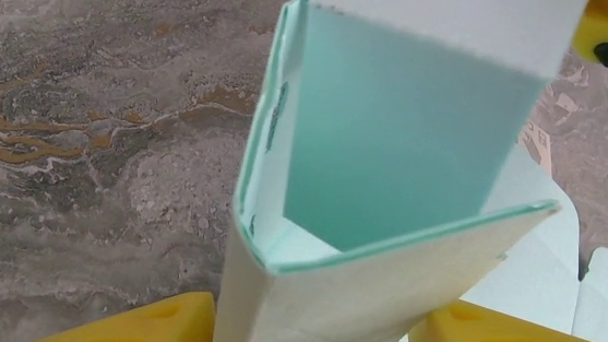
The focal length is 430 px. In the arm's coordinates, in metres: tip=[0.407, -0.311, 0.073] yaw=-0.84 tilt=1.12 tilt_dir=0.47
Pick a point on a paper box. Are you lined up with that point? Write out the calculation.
Paper box: pixel (388, 144)
Where the gripper would land if lowered vertically: (311, 317)
Gap right in the picture ≈ -0.007 m, ignoring height (the point only appears right of the landing spot because of the viewpoint)
Gap up in the picture ≈ 0.018 m
Picture right, in the arm's axes = (cos(yaw), sin(yaw)) = (cos(-0.84), sin(-0.84)) = (0.667, -0.745)
Picture up, in the arm's axes = (-sin(yaw), cos(yaw)) = (0.745, 0.667)
Move = gap right × picture right + gap up × picture up = -0.007 × (0.667, -0.745) + 0.018 × (0.745, 0.667) = (0.009, 0.017) m
Goal = tip + move = (0.407, -0.311) + (0.009, 0.017) = (0.416, -0.294) m
Distance to move = √(0.009² + 0.017²) = 0.019 m
Lined up (within 0.02 m)? 0.019 < 0.02, so yes
